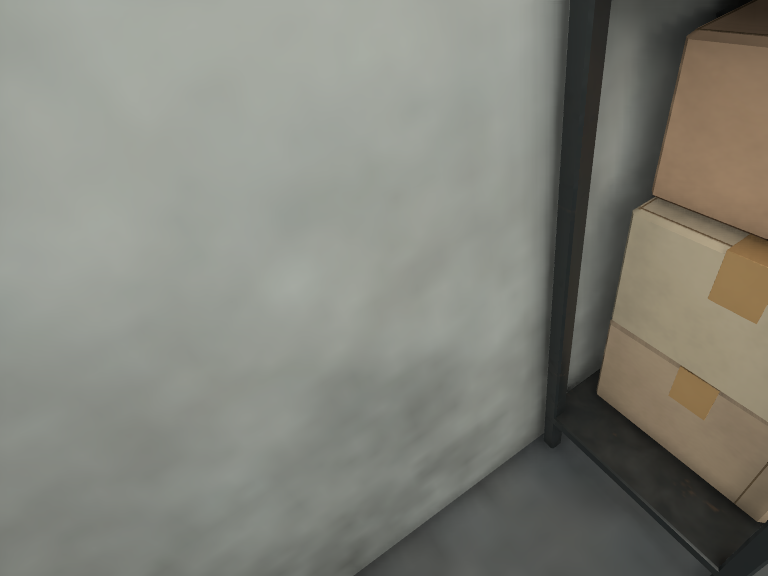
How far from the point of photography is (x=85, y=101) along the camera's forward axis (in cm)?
24.3

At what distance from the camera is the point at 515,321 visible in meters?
0.597

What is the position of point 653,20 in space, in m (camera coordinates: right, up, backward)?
(0.269, 0.267, -0.433)

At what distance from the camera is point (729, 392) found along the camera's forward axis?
520 mm

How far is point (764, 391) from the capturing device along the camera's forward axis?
0.478 m

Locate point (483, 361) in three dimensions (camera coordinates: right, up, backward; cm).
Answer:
(14.0, -10.3, -60.9)

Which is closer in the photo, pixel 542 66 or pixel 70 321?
pixel 70 321

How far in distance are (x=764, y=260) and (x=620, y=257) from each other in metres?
0.239

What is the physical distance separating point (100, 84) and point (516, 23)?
12.15 inches

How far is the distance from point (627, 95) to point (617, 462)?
544 millimetres

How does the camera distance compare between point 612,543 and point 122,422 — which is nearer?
point 122,422

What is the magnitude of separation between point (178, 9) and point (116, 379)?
266 mm

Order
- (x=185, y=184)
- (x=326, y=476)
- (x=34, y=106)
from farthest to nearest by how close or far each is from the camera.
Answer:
(x=326, y=476) → (x=185, y=184) → (x=34, y=106)

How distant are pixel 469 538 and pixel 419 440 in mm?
275

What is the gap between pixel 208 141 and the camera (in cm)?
28.6

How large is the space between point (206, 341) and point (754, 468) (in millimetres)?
671

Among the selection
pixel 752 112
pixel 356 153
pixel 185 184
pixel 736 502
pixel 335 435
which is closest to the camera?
pixel 185 184

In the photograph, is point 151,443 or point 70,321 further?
point 151,443

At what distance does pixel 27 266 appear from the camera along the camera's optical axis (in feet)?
0.888

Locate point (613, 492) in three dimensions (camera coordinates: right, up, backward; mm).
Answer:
(406, -362, -768)

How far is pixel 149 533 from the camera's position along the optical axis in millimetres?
449

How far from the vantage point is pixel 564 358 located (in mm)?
655

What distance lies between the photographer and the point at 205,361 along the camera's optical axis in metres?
0.374
